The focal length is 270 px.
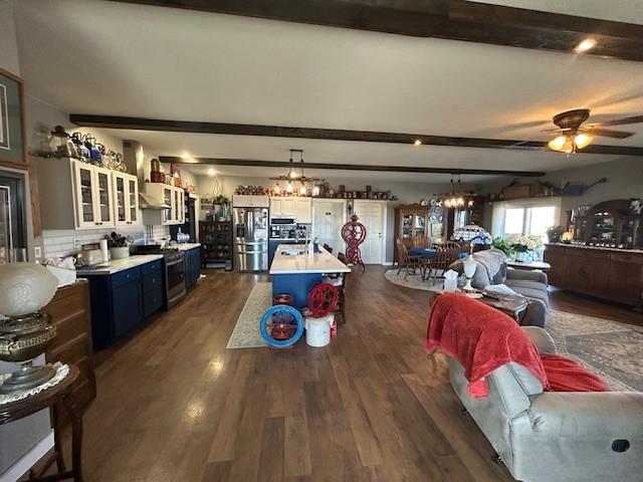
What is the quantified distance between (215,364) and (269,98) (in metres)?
2.65

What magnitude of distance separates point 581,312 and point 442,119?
3731 millimetres

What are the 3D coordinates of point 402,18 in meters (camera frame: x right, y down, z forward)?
(0.42, -1.17, 1.44)

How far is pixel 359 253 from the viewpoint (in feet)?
25.6

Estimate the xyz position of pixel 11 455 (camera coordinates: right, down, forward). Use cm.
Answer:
(-164, 114, 146)

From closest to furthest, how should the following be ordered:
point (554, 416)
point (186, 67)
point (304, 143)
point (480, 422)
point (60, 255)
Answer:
point (554, 416) → point (480, 422) → point (186, 67) → point (60, 255) → point (304, 143)

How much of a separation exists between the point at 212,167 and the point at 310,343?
5079 millimetres

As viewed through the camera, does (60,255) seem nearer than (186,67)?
No

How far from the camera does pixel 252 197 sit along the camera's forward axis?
705cm

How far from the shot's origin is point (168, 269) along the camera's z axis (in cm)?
420

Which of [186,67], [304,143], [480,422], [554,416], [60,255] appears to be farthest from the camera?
[304,143]

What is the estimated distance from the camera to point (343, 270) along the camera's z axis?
3090 mm

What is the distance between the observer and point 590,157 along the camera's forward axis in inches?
190

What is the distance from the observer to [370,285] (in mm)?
5781

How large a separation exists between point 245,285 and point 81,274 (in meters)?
3.03

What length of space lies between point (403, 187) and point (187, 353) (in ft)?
23.8

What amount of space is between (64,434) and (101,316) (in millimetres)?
1346

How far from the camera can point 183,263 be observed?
190 inches

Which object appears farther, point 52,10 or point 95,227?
point 95,227

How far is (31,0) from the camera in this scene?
4.83 ft

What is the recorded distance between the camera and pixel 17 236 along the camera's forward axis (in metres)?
1.69

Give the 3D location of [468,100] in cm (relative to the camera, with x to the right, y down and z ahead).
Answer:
(142, -135, 265)

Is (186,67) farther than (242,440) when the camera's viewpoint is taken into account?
Yes
